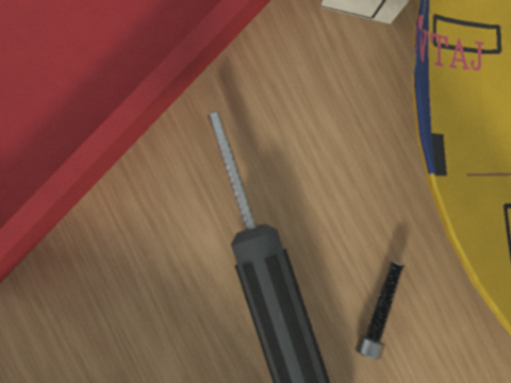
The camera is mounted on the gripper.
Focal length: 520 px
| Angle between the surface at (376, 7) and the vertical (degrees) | 0 deg |
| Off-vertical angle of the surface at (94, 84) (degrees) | 90 deg |
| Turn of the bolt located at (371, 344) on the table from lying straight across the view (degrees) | 71 deg |
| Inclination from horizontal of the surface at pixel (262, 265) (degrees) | 7 deg |
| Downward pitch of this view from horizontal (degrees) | 88 deg |
